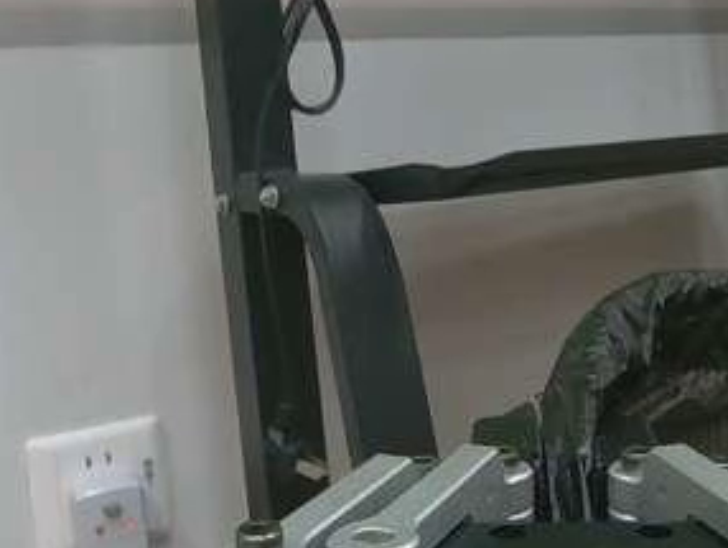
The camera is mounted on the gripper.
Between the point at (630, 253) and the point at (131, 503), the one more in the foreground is the point at (131, 503).
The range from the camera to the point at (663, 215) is 92.4 cm.
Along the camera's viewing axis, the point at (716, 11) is 95.1 cm out.
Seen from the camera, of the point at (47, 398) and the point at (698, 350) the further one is the point at (47, 398).
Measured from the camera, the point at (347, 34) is 78.4 cm away.
